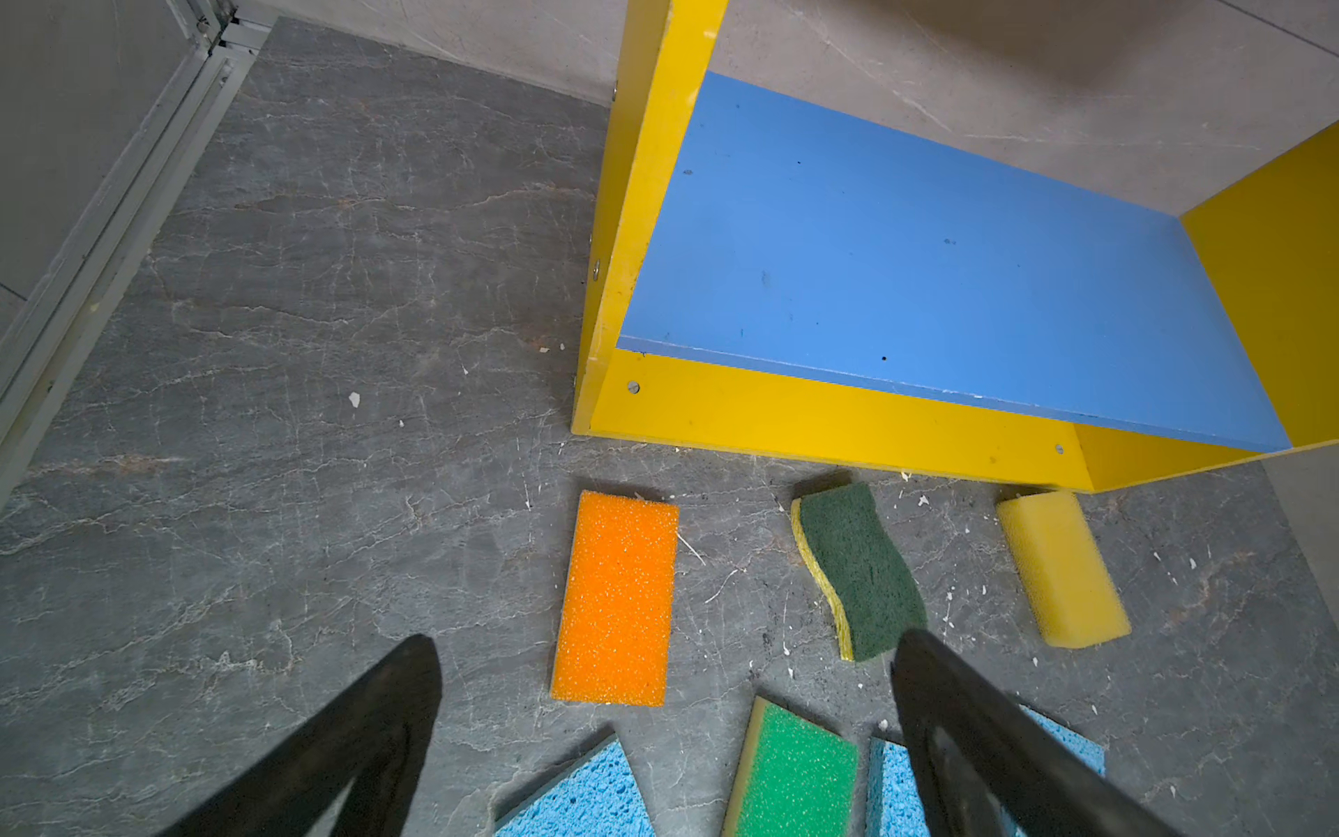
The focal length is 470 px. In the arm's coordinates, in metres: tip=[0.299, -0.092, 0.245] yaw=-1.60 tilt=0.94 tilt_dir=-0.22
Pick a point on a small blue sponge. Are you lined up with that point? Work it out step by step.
Small blue sponge: pixel (588, 800)
Spot straight below the gripper: (576, 650)
Offset right in the image ~ 0.013 m
Offset up in the image ~ -0.071 m
Image right, in the arm's axes = (cos(yaw), sin(yaw)) = (cos(-1.60), sin(-1.60)) = (-0.029, -1.000)
Image up, in the arm's axes = (-sin(yaw), cos(yaw)) = (1.000, -0.029)
Move = offset right * image right + offset up * image up = 0.013 * (-0.029, -1.000) + (-0.071) * (1.000, -0.029) = (-0.071, -0.011) m
Goal = tip + move = (0.299, -0.092) + (-0.071, -0.011) = (0.228, -0.103) m
Distance to move = sqrt((-0.071)**2 + (-0.011)**2) = 0.072 m
Lined up (within 0.02 m)? 0.072 >= 0.02, so no
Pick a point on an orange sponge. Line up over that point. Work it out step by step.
Orange sponge: pixel (611, 664)
Spot straight below the gripper: (576, 650)
Offset right in the image ~ 0.021 m
Offset up in the image ~ -0.007 m
Image right, in the arm's axes = (cos(yaw), sin(yaw)) = (cos(-1.60), sin(-1.60)) = (-0.029, -1.000)
Image up, in the arm's axes = (-sin(yaw), cos(yaw)) = (1.000, -0.029)
Move = offset right * image right + offset up * image up = 0.021 * (-0.029, -1.000) + (-0.007) * (1.000, -0.029) = (-0.008, -0.021) m
Goal = tip + move = (0.299, -0.092) + (-0.008, -0.021) = (0.291, -0.113) m
Distance to move = sqrt((-0.008)**2 + (-0.021)**2) = 0.022 m
Lined up to begin with (within 0.02 m)? 0.022 >= 0.02, so no
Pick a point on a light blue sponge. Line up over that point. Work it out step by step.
Light blue sponge: pixel (890, 777)
Spot straight below the gripper: (576, 650)
Offset right in the image ~ 0.208 m
Offset up in the image ~ -0.070 m
Image right, in the arm's axes = (cos(yaw), sin(yaw)) = (cos(-1.60), sin(-1.60)) = (-0.029, -1.000)
Image up, in the arm's axes = (-sin(yaw), cos(yaw)) = (1.000, -0.029)
Move = offset right * image right + offset up * image up = 0.208 * (-0.029, -1.000) + (-0.070) * (1.000, -0.029) = (-0.076, -0.206) m
Goal = tip + move = (0.299, -0.092) + (-0.076, -0.206) = (0.223, -0.298) m
Distance to move = sqrt((-0.076)**2 + (-0.206)**2) = 0.220 m
Lined up to begin with (within 0.02 m)? 0.220 >= 0.02, so no
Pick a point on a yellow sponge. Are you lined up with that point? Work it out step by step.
Yellow sponge: pixel (1062, 570)
Spot straight below the gripper: (576, 650)
Offset right in the image ~ 0.392 m
Offset up in the image ~ 0.053 m
Image right, in the arm's axes = (cos(yaw), sin(yaw)) = (cos(-1.60), sin(-1.60)) = (-0.029, -1.000)
Image up, in the arm's axes = (-sin(yaw), cos(yaw)) = (1.000, -0.029)
Move = offset right * image right + offset up * image up = 0.392 * (-0.029, -1.000) + 0.053 * (1.000, -0.029) = (0.042, -0.394) m
Goal = tip + move = (0.299, -0.092) + (0.042, -0.394) = (0.341, -0.486) m
Distance to move = sqrt(0.042**2 + (-0.394)**2) = 0.396 m
Lined up (within 0.02 m)? 0.396 >= 0.02, so no
